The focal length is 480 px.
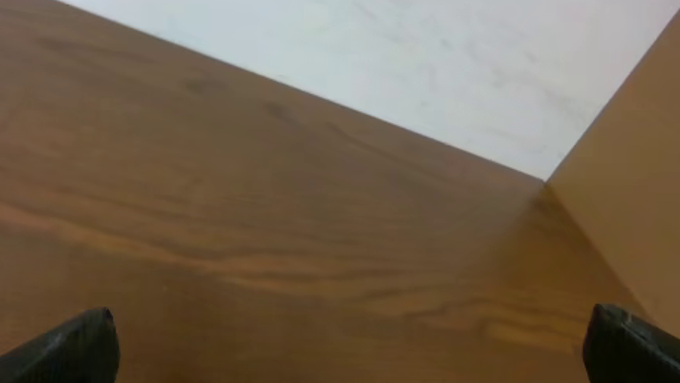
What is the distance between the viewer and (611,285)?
1.871ft

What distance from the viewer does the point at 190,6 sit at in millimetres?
538

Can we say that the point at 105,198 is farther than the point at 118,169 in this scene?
No

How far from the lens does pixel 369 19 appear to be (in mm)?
574

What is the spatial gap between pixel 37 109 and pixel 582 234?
64.9cm

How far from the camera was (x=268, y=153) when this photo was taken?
1.516 feet

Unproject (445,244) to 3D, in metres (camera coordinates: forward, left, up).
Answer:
(0.475, -0.105, -0.052)

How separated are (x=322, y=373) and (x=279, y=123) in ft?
0.969

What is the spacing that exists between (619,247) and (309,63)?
0.462 meters

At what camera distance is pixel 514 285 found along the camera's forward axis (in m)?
0.471

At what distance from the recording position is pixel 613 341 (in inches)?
3.37

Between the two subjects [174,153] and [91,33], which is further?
[91,33]

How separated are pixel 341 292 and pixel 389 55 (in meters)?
0.358

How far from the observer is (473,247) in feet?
1.628

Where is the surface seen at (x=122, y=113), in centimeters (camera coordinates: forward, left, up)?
(40.9, 18.7, 6.7)

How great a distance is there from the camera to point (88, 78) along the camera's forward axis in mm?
427

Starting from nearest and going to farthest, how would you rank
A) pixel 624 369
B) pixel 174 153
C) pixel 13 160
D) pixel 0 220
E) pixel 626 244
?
pixel 624 369 → pixel 0 220 → pixel 13 160 → pixel 174 153 → pixel 626 244

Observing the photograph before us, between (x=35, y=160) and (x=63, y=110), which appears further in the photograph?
(x=63, y=110)

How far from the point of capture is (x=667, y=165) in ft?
1.881

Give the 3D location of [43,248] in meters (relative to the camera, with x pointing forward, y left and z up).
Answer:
(0.276, 0.171, -0.033)

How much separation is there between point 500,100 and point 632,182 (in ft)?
0.661

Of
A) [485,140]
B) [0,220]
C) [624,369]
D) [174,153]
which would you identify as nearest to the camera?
[624,369]

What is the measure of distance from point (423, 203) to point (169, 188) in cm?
27.2
